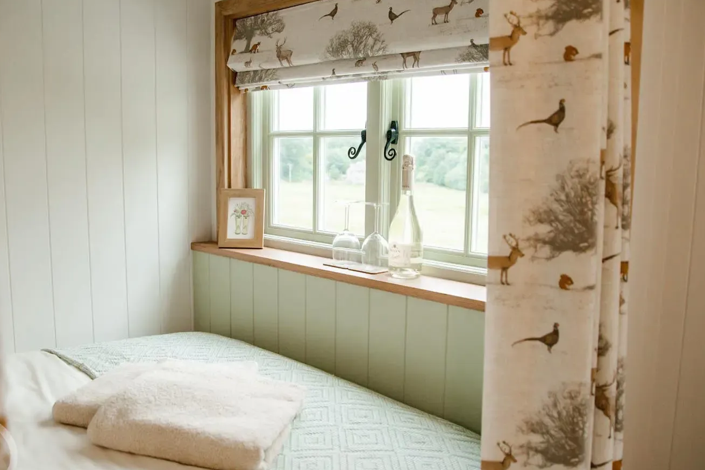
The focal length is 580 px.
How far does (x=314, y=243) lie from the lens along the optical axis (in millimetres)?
2333

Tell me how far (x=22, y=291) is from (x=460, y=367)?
5.11 ft

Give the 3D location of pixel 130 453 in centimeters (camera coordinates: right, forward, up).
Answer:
(-49, 127, -49)

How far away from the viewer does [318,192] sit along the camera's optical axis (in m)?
2.32

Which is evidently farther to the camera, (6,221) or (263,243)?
(263,243)

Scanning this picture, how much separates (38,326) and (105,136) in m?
0.76

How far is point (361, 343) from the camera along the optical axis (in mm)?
1923

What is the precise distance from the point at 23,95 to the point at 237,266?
992mm

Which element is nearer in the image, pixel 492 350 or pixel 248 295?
pixel 492 350

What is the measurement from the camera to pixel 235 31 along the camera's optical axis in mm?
2412

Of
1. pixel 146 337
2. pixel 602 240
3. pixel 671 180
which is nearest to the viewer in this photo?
pixel 602 240

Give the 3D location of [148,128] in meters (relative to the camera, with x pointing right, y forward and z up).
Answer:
(-0.83, 2.36, 0.44)

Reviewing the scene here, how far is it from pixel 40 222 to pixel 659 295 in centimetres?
198

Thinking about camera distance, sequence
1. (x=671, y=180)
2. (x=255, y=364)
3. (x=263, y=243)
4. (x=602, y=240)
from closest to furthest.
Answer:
(x=602, y=240)
(x=671, y=180)
(x=255, y=364)
(x=263, y=243)

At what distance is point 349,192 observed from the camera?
2214mm

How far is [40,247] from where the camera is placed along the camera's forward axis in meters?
2.10

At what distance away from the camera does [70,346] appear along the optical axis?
86.3 inches

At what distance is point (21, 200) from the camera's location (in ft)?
6.69

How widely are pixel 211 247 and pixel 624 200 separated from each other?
1.78 meters

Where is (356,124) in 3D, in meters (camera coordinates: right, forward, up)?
(0.01, 2.16, 0.41)

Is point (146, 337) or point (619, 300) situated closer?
point (619, 300)

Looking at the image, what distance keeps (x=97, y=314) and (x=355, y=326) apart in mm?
1066

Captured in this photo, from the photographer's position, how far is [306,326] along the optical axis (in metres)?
2.11
